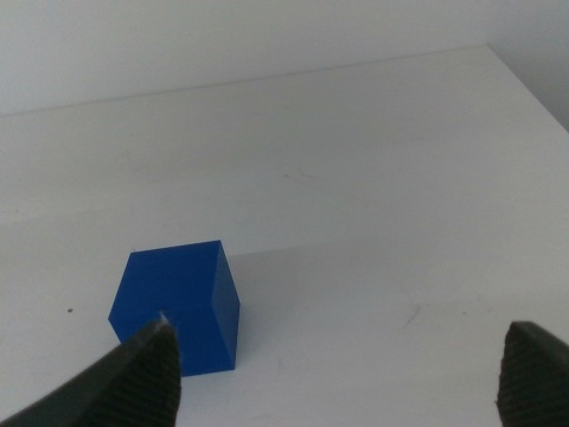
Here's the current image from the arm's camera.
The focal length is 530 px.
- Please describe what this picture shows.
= A solid blue cube rests on a pale, lightly marked flat surface, with dark, blurred gripper parts visible at the lower edges of the view.
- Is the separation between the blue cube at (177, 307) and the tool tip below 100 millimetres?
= no
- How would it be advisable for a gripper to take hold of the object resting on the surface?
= Grasp it by two opposite sides.
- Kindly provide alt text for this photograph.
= A blue cube on a pale surface, viewed from above a gripper.
